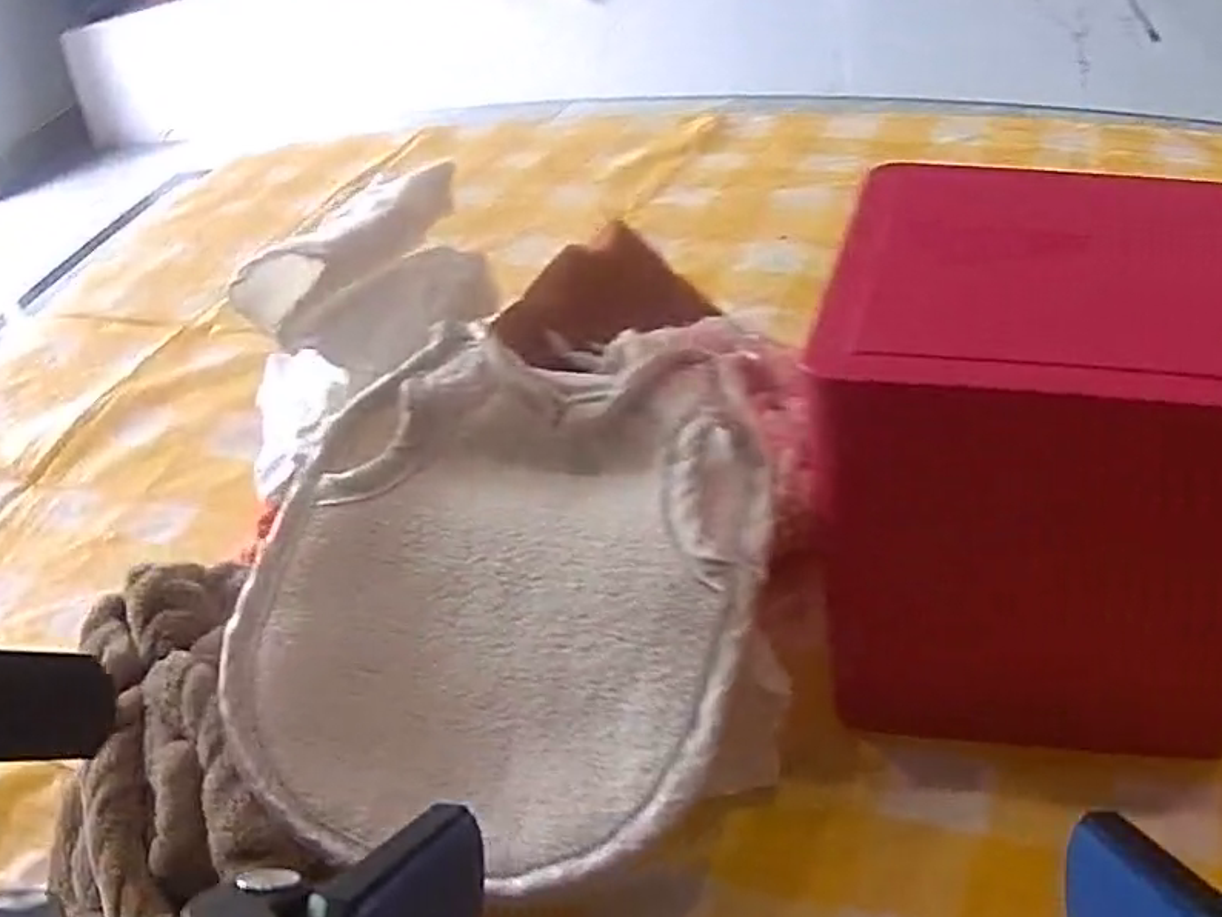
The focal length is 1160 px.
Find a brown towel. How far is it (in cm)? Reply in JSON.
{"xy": [157, 734], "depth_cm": 25.2}
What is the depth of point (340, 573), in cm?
26.6
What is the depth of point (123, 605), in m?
0.288
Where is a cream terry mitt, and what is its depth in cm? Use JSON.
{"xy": [488, 626], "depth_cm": 26.0}
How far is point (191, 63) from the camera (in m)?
1.875
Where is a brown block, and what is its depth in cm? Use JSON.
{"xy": [596, 288], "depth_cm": 39.0}
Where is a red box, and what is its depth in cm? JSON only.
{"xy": [1056, 473], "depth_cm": 23.7}
